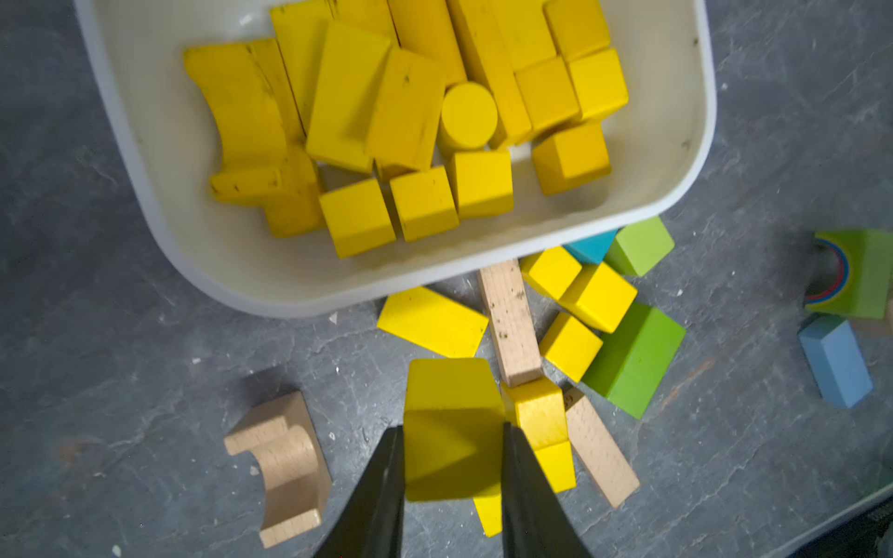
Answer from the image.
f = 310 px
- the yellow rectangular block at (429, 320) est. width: 3.0cm
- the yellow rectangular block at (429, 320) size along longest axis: 6.0cm
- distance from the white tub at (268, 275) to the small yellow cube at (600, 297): 17.4cm
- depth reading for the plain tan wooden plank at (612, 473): 20.5cm
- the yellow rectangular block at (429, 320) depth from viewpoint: 18.0cm
